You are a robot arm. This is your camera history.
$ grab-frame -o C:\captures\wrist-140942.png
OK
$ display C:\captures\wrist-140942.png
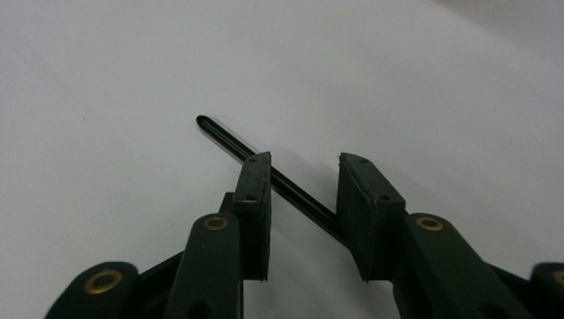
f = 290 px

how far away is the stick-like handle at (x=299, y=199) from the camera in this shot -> roughly 4.3 inches
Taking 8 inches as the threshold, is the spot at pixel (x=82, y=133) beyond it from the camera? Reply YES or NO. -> NO
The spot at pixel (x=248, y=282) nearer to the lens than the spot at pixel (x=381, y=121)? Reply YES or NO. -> YES
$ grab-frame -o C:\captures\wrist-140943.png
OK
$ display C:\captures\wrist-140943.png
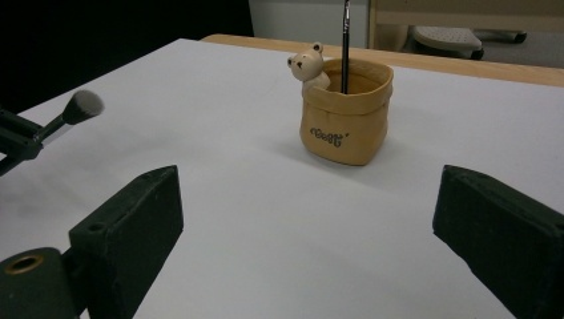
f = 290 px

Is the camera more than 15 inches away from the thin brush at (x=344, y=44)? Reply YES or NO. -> NO
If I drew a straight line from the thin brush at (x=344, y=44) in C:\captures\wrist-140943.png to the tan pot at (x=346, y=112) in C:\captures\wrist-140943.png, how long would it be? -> roughly 3.1 inches
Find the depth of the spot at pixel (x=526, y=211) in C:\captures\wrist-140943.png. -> roughly 2.6 inches
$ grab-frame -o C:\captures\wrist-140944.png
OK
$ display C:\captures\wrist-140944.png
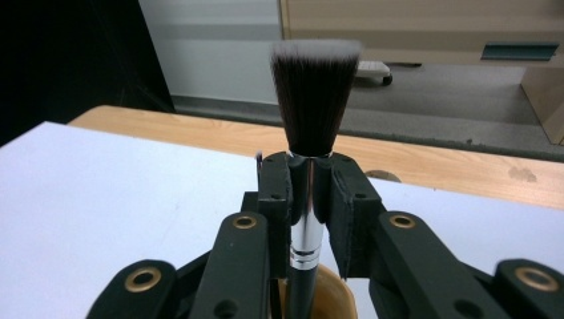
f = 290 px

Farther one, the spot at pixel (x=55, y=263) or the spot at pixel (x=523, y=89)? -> the spot at pixel (x=523, y=89)
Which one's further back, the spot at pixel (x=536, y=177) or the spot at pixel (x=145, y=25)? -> the spot at pixel (x=145, y=25)
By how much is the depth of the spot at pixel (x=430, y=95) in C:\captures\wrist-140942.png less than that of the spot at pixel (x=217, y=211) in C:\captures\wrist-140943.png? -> 5.1 inches
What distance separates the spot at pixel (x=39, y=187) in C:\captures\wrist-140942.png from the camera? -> roughly 4.4 inches
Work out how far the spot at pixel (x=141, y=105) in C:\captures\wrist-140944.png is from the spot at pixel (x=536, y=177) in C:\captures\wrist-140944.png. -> roughly 62.6 inches
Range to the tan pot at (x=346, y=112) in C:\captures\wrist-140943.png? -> roughly 9.2 inches
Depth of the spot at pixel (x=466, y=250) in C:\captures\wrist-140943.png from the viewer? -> roughly 3.3 inches
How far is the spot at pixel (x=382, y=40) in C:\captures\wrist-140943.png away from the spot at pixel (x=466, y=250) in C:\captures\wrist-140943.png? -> roughly 66.2 inches
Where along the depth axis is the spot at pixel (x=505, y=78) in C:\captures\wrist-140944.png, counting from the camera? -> roughly 65.3 inches
